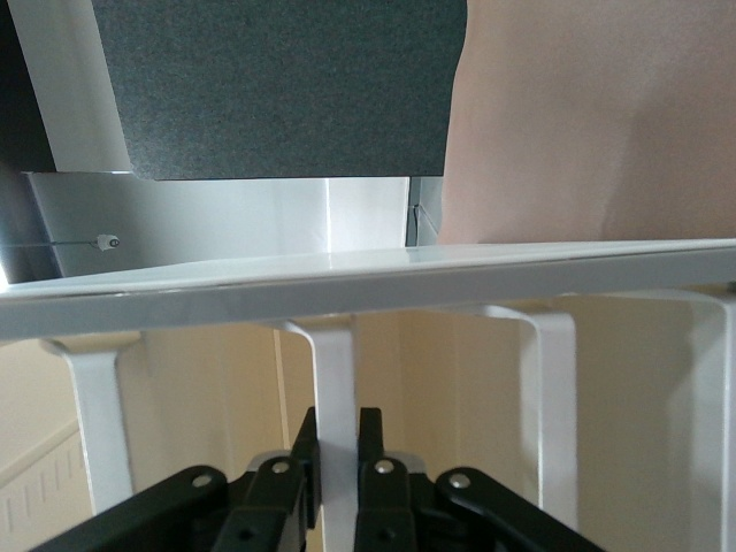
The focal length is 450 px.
Prompt: From the camera, how far is the drawer handle @ column 335, row 403? Measure in cm. Tell me briefly.
Response: Looks like 13.1 cm.

Prompt: Camera-to-surface at column 600, row 215 range? Measure in cm. Tell me briefly.
Response: 25.9 cm or so.

Prompt: What's the length of the vector from the surface at column 623, row 255 to the surface at column 560, row 76? Measure in cm. Tell me briefly.
Response: Somewhere around 21.7 cm.

Prompt: Which is at less depth: the surface at column 561, row 100 or the surface at column 623, row 255? Tell me briefly.
Response: I'd say the surface at column 623, row 255.

